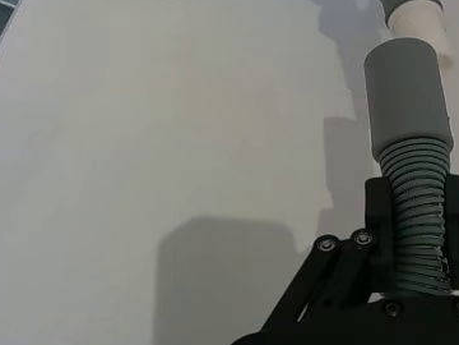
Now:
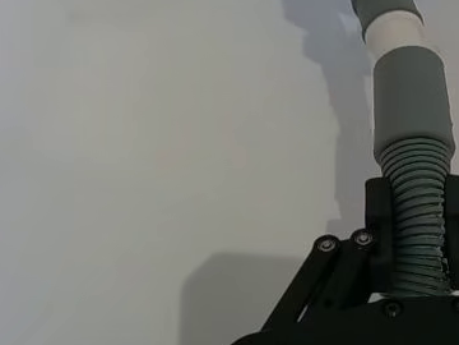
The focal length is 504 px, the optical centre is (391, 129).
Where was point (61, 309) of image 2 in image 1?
[111, 261]
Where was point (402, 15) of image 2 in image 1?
[424, 4]
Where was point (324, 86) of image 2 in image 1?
[337, 62]
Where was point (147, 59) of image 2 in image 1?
[175, 30]
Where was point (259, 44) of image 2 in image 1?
[277, 18]
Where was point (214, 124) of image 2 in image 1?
[238, 95]
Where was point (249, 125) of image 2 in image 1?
[269, 98]
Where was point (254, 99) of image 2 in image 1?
[274, 72]
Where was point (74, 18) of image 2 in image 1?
out of view
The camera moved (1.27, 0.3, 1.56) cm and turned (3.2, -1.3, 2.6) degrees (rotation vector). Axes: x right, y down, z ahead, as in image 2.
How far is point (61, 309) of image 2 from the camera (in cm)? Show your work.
In image 1: (111, 261)
Lens distortion: too large to triangulate
Depth by eye: about 15.5 cm
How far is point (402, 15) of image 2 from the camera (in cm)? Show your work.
In image 1: (424, 4)
Lens distortion: small
Corrected for the turn = (424, 4) rotated by (-3.2, 1.3, -2.6) degrees = (430, 32)
Parallax in x = 430 - 402 = 28 px
Pixels from centre = 430 - 391 = 39 px
Depth = (focal length * move right - pixels from centre * move ahead) / parallax = (504 * 1.27 - 39 * 1.56) / 28 = (640.08 - 60.84) / 28 = 579.24 / 28 = 20.7 cm
